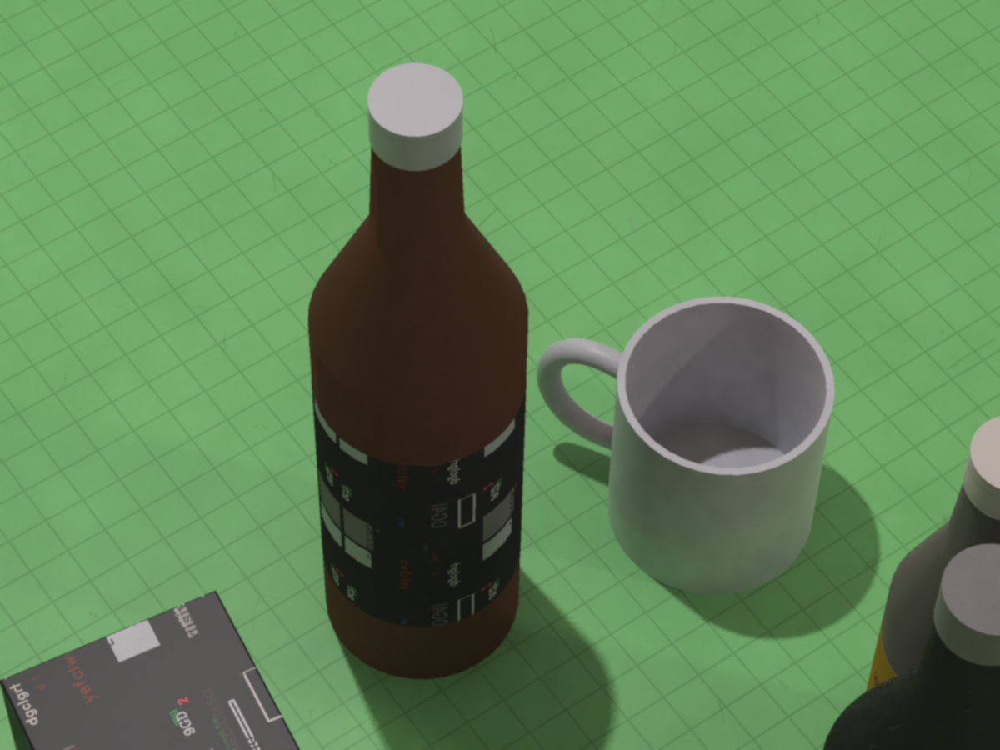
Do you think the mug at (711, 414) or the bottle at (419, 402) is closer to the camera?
bottle
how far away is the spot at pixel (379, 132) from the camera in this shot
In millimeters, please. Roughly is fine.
965
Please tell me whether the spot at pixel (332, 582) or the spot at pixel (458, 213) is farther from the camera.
spot at pixel (332, 582)
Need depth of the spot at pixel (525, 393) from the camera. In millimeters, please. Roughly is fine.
1090
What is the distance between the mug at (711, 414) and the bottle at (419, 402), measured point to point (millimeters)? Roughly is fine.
242
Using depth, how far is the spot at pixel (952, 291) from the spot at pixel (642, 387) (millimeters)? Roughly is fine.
167
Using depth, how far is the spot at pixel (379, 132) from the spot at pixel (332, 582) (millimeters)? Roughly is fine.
261
